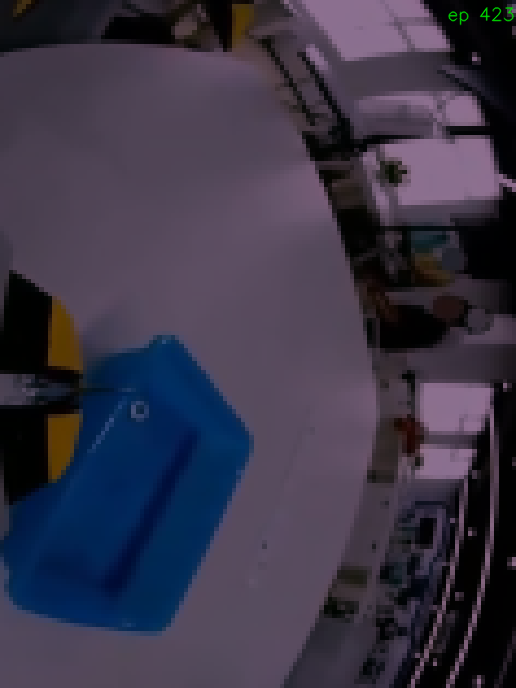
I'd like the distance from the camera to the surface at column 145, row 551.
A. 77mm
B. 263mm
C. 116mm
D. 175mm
D
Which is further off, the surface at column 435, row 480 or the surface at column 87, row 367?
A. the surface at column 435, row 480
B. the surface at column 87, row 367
A
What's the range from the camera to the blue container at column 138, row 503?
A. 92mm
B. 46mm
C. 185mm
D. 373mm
C
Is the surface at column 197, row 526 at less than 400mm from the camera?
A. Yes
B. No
A
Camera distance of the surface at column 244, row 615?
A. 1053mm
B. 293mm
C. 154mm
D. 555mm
B
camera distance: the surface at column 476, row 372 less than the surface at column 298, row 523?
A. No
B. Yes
A
